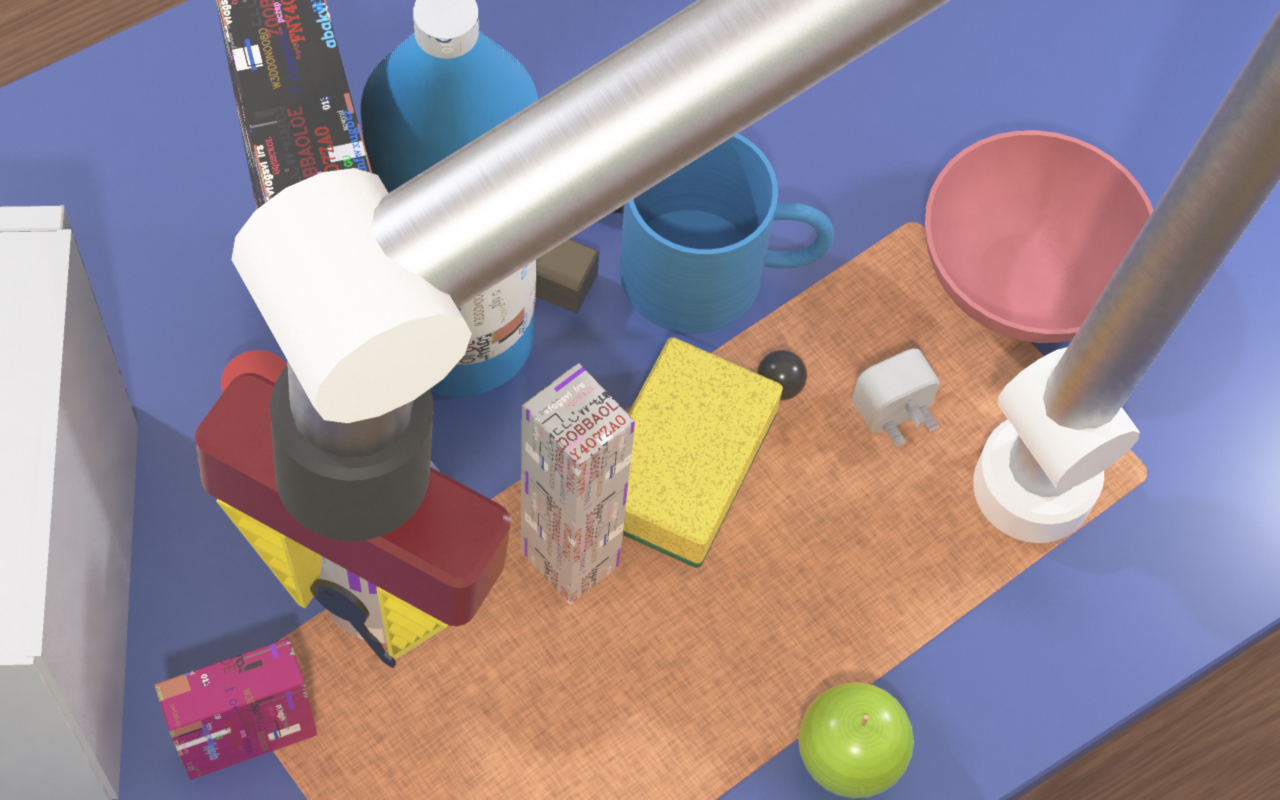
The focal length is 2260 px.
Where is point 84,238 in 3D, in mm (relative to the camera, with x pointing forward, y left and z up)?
(1338, 329, 96)

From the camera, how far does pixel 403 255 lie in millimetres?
668

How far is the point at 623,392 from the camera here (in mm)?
1310

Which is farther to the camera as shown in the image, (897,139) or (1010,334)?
(897,139)

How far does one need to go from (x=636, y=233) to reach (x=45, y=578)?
16.03 inches

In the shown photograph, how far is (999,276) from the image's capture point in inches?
53.22

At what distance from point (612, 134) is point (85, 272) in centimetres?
53.1

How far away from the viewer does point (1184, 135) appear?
1.410 m

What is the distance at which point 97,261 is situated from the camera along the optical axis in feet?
4.367

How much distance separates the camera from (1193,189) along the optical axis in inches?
39.84

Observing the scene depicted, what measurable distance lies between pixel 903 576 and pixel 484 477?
243mm

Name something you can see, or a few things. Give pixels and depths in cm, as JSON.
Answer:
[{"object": "block", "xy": [566, 275], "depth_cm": 130.9}]

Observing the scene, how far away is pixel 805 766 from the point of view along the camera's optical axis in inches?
46.79

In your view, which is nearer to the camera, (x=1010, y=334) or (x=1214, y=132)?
(x=1214, y=132)

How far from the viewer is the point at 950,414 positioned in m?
1.313

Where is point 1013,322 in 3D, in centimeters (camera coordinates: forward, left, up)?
(133.6, -22.1, 4.6)

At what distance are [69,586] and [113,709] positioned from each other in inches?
5.40

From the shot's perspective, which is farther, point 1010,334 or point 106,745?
point 1010,334
